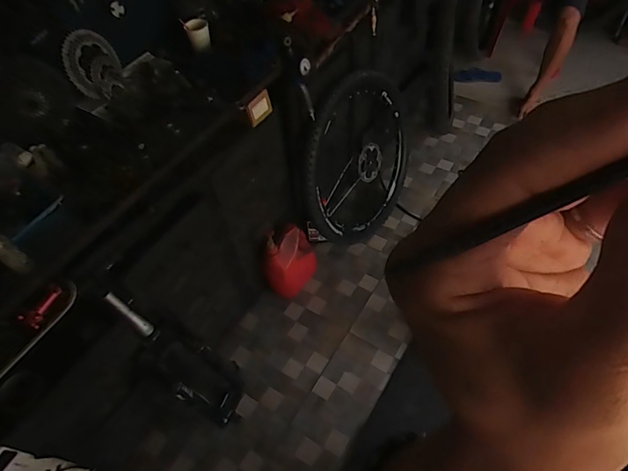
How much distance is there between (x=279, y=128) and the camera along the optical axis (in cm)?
143.4

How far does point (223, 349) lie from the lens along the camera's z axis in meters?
1.72

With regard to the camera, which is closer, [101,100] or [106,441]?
[101,100]

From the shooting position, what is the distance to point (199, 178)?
3.609 ft

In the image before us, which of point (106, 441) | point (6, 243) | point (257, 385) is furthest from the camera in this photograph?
point (257, 385)

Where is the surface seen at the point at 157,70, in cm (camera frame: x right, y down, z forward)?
(-46.5, -48.8, 127.1)

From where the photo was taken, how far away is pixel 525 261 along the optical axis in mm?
141

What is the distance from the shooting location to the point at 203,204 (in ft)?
3.88

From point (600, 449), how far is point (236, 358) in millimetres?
1692

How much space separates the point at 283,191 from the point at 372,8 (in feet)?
2.44

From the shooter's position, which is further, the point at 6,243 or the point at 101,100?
the point at 101,100

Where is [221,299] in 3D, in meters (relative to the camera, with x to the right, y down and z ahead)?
(-0.345, 0.239, 1.601)

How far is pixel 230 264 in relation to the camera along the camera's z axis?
1539mm

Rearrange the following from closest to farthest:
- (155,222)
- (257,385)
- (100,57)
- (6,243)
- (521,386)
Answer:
1. (521,386)
2. (6,243)
3. (155,222)
4. (100,57)
5. (257,385)

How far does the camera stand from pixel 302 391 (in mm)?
1598

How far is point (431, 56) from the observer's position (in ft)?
7.45

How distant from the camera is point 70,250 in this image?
87.4 centimetres

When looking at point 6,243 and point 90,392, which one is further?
point 90,392

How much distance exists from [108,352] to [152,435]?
0.58 metres

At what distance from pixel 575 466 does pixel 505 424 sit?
0.02m

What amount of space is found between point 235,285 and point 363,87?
37.00 inches

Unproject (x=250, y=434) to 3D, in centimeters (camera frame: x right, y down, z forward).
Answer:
(-22.3, 69.8, 150.4)

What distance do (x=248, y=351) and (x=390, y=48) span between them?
1412 mm
